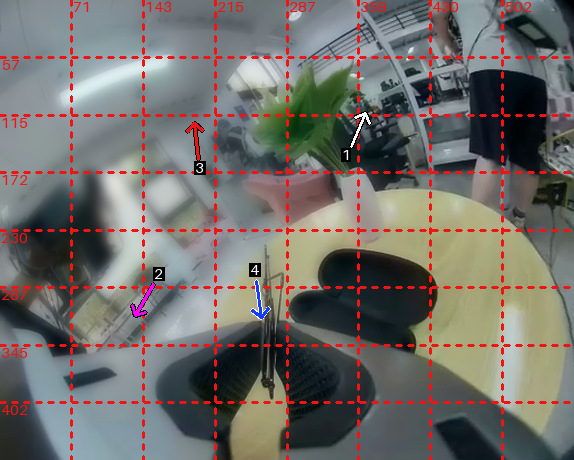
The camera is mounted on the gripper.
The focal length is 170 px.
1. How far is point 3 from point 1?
345 cm
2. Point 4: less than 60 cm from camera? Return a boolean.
true
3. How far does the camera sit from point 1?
288 cm
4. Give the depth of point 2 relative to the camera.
185 cm
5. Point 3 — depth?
290 cm
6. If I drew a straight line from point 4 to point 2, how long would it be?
304 cm
